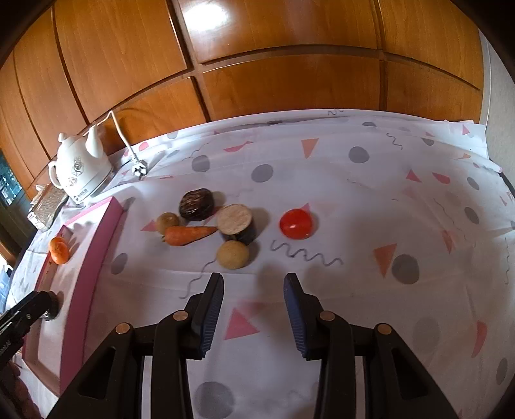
### If the arm must stay on the far side of the red tomato @ (295, 224) from the dark round fruit @ (196, 200), which side of the red tomato @ (295, 224) should it be on, left or right?
right

### To slide the red tomato @ (295, 224) toward the carrot, which way should I push it, left or right, from the camera's view?
left

